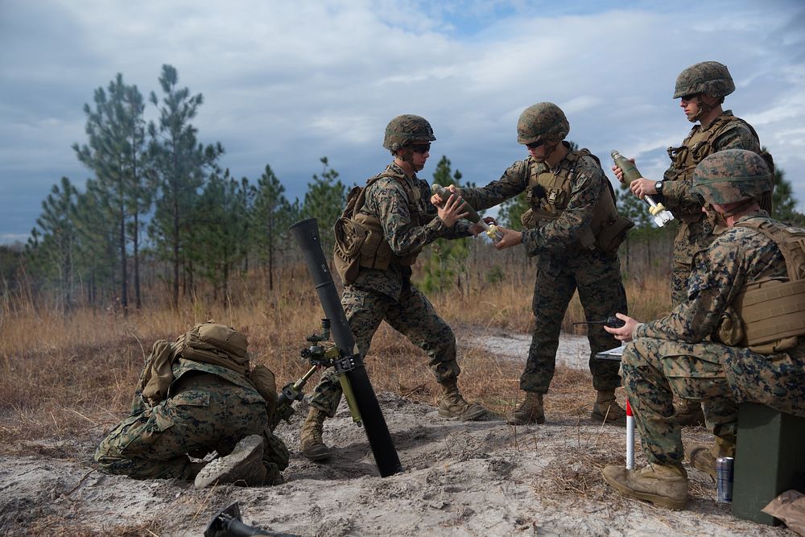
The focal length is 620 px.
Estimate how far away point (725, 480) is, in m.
2.80
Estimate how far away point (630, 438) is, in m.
3.07
